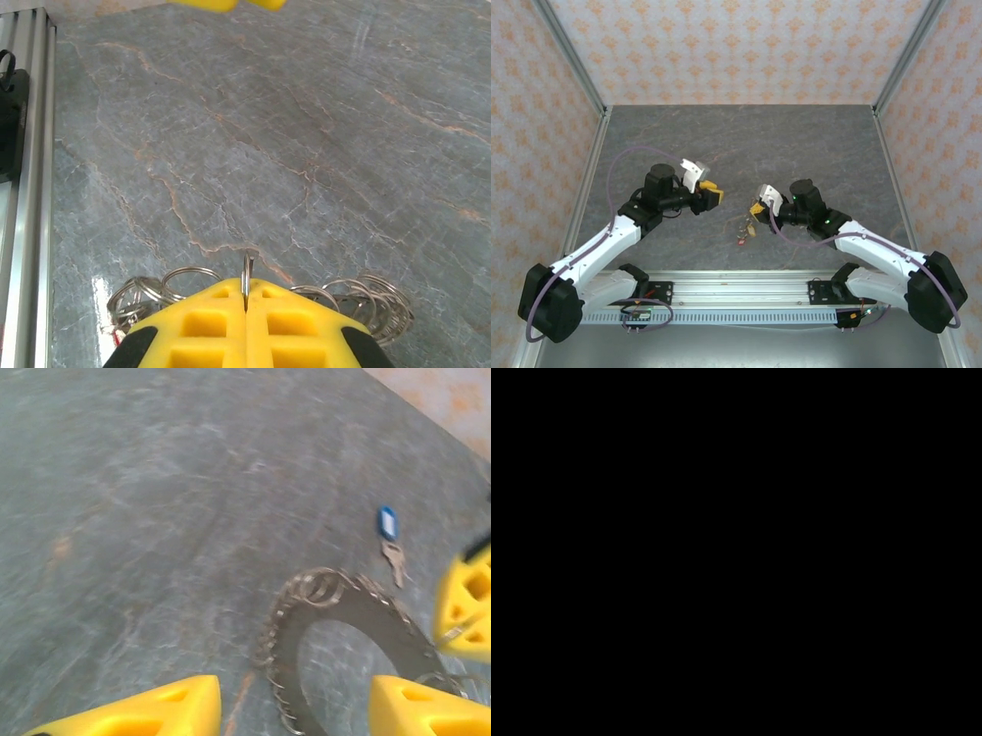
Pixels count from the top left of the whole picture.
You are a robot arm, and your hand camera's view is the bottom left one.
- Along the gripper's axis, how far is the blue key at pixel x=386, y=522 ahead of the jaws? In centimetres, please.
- 34.0 centimetres
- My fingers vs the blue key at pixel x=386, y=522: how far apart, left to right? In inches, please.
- right: 4.0 inches
